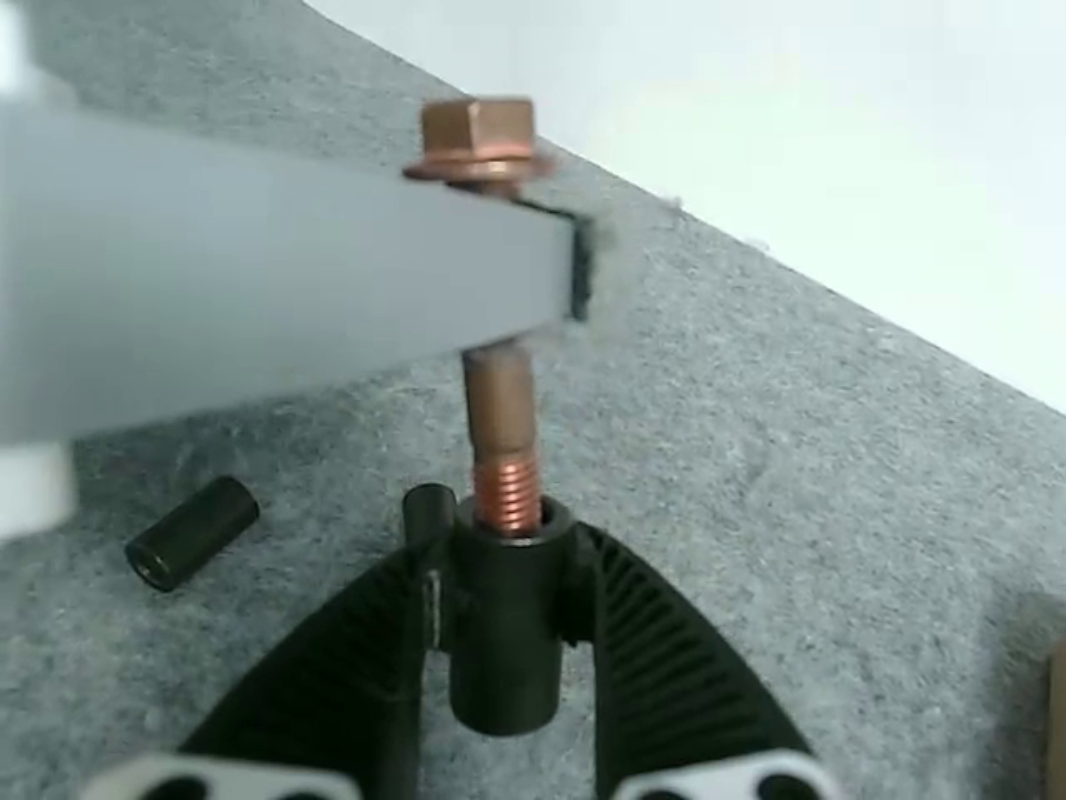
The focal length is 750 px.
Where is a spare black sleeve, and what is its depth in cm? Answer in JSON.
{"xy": [192, 535], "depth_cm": 21.6}
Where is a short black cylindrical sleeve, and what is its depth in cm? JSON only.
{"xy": [500, 625], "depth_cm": 10.7}
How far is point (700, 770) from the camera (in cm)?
7.4
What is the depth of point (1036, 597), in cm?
29.2
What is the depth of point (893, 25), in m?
0.385
